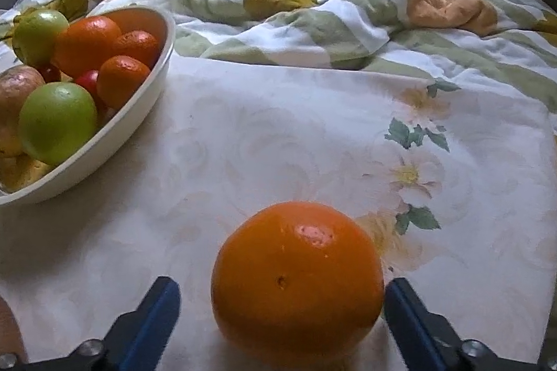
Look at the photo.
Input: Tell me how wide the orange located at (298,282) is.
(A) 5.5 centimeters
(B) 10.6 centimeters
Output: A
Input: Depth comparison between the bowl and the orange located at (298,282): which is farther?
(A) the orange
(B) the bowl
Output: B
